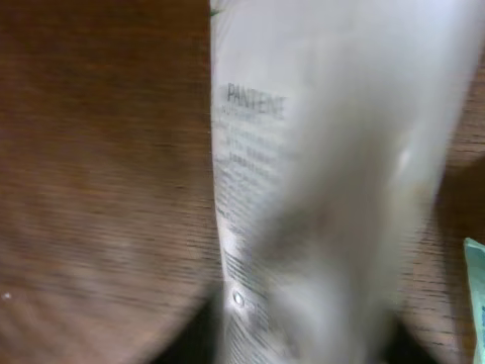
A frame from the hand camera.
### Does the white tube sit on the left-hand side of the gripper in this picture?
No.

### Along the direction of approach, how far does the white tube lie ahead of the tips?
2 cm.

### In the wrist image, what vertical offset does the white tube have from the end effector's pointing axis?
6 cm up.

